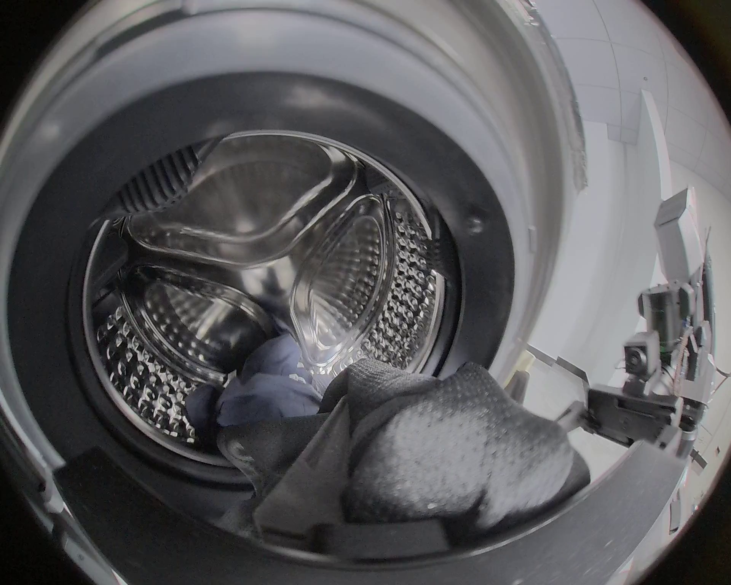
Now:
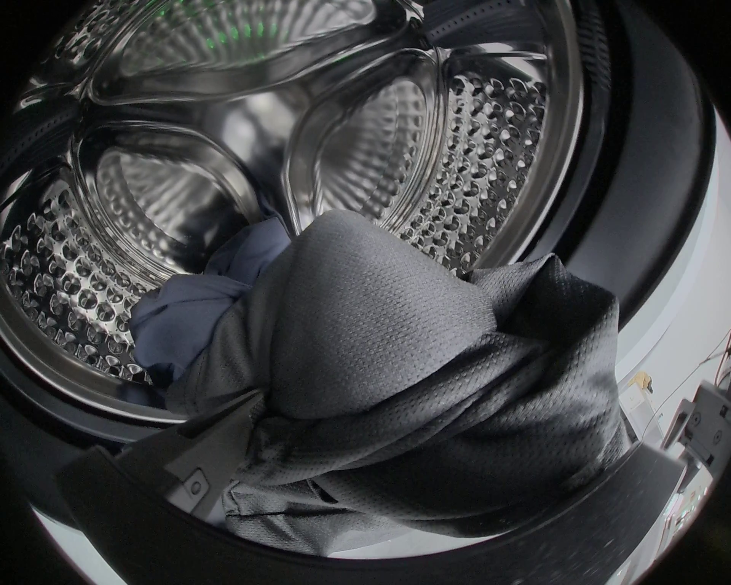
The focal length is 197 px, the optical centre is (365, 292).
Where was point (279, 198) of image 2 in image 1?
[288, 320]
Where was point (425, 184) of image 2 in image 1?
[386, 287]
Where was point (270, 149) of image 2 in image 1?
[279, 292]
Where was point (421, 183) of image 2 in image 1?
[383, 287]
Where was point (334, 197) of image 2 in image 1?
[323, 311]
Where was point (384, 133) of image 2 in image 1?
[351, 261]
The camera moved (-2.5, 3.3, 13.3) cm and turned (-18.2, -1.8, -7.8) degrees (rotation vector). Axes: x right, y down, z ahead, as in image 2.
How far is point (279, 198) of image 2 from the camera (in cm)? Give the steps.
Same point in image 1: (288, 320)
Lens distortion: too large to triangulate
Estimated depth ≈ 20.5 cm
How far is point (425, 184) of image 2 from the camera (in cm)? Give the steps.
Same point in image 1: (386, 287)
Lens distortion: too large to triangulate
Estimated depth ≈ 28.7 cm
